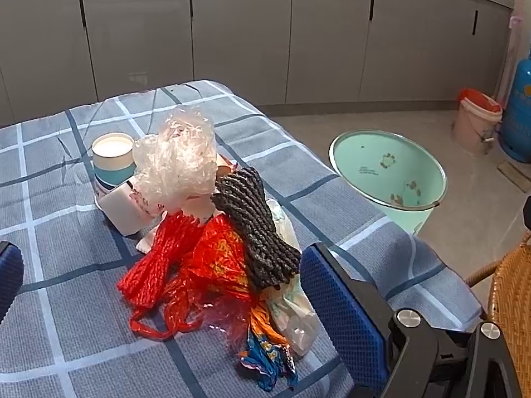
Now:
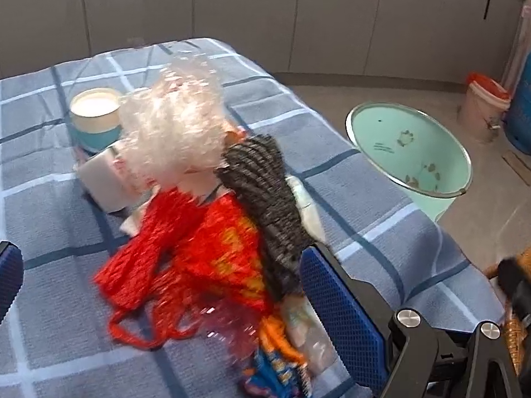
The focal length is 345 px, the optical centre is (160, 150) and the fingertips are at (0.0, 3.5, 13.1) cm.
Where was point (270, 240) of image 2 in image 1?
[250, 245]
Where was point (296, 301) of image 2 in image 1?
[275, 293]
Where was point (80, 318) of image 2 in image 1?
[106, 319]
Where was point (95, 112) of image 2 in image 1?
[112, 153]
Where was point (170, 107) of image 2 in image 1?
[174, 149]
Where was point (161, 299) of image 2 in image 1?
[171, 300]
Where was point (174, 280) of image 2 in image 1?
[181, 284]
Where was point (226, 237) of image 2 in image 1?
[220, 246]
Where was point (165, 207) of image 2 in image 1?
[172, 228]
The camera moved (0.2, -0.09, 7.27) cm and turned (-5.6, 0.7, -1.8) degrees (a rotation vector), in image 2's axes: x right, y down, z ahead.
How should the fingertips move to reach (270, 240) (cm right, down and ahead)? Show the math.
Match in image 1: (250, 245)
Lens distortion: small
Corrected for the turn = (250, 245) rotated by (5.6, -0.7, 1.8) degrees = (241, 212)
Shift in x = 241 - 270 = -29 px
Pixels from centre = 241 - 160 = 81 px
Depth = (focal length * move right - pixels from centre * move ahead) / shift = (345 * 0.2 - 81 * 7.27) / (-29) = (69 - 588.87) / (-29) = -519.87 / (-29) = 17.9 cm
Right of the camera: about 6.1 cm
Down from the camera: about 5.0 cm
Offset = (right, down, depth) - fingertips = (6.1, 5.0, 17.9) - (0.0, 3.5, 13.1) = (6.1, 1.5, 4.8) cm
Between the fingers? no
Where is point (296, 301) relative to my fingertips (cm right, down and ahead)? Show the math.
Match in image 1: (275, 293)
Lens distortion: significant, but it mostly cancels in the depth
Corrected for the turn = (275, 293) rotated by (5.6, -0.7, 1.8) degrees = (263, 258)
Shift in y = 258 - 301 = -43 px
Pixels from centre = 258 - 150 = 108 px
Depth = (focal length * move down - pixels from centre * move ahead) / shift = (345 * (-0.09) - 108 * 7.27) / (-43) = (-31.05 - 785.16) / (-43) = -816.21 / (-43) = 19.0 cm
Right of the camera: about 8.6 cm
Down from the camera: about 9.6 cm
Offset = (right, down, depth) - fingertips = (8.6, 9.6, 19.0) - (0.0, 3.5, 13.1) = (8.6, 6.1, 5.9) cm
Between the fingers? no
